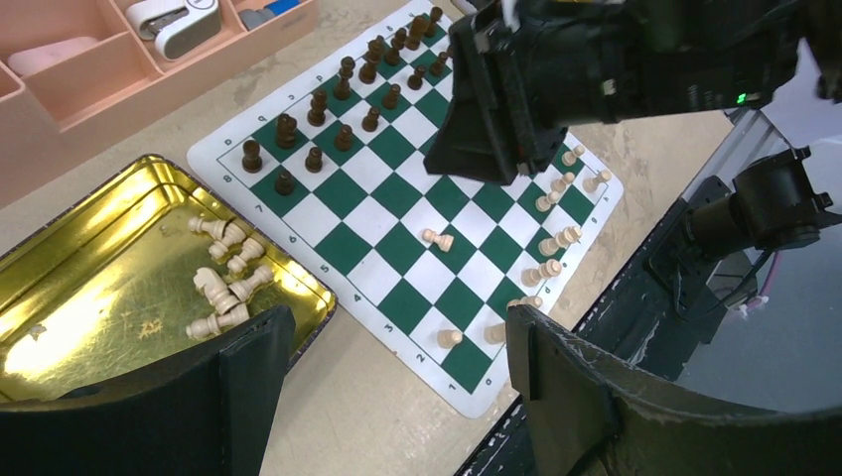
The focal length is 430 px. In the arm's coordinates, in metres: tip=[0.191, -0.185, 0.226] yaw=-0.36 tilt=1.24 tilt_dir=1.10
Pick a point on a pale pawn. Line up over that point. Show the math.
Pale pawn: pixel (261, 278)
Where the gripper would land: (332, 371)
Gap right in the image ≈ -0.062 m
Gap up in the image ≈ 0.064 m
Image right, in the arm's axes = (cos(yaw), sin(yaw)) = (cos(-0.36), sin(-0.36)) = (0.936, -0.352)
Image up, in the arm's axes = (-sin(yaw), cos(yaw)) = (0.352, 0.936)
Move = gap right * image right + gap up * image up = -0.062 * (0.936, -0.352) + 0.064 * (0.352, 0.936) = (-0.036, 0.082) m
Goal = tip + move = (0.191, -0.185) + (-0.036, 0.082) = (0.155, -0.103) m
Length of the move = sqrt((-0.036)^2 + 0.082^2) = 0.090 m
Already lined up (within 0.02 m)? 0.090 >= 0.02, so no
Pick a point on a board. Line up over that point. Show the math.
Board: pixel (360, 207)
Where the gripper would land: (332, 371)
Gap right in the image ≈ 0.012 m
Gap up in the image ≈ 0.142 m
Image right, in the arm's axes = (cos(yaw), sin(yaw)) = (cos(-0.36), sin(-0.36)) = (0.936, -0.352)
Image up, in the arm's axes = (-sin(yaw), cos(yaw)) = (0.352, 0.936)
Move = gap right * image right + gap up * image up = 0.012 * (0.936, -0.352) + 0.142 * (0.352, 0.936) = (0.061, 0.129) m
Goal = tip + move = (0.191, -0.185) + (0.061, 0.129) = (0.252, -0.056) m
Length of the move = sqrt(0.061^2 + 0.129^2) = 0.143 m
Already lined up (within 0.02 m)? 0.143 >= 0.02, so no
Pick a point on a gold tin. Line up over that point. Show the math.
Gold tin: pixel (100, 297)
Where the gripper would land: (332, 371)
Gap right in the image ≈ -0.168 m
Gap up in the image ≈ 0.043 m
Image right, in the arm's axes = (cos(yaw), sin(yaw)) = (cos(-0.36), sin(-0.36)) = (0.936, -0.352)
Image up, in the arm's axes = (-sin(yaw), cos(yaw)) = (0.352, 0.936)
Move = gap right * image right + gap up * image up = -0.168 * (0.936, -0.352) + 0.043 * (0.352, 0.936) = (-0.142, 0.099) m
Goal = tip + move = (0.191, -0.185) + (-0.142, 0.099) = (0.049, -0.086) m
Length of the move = sqrt((-0.142)^2 + 0.099^2) = 0.173 m
Already lined up (within 0.02 m)? 0.173 >= 0.02, so no
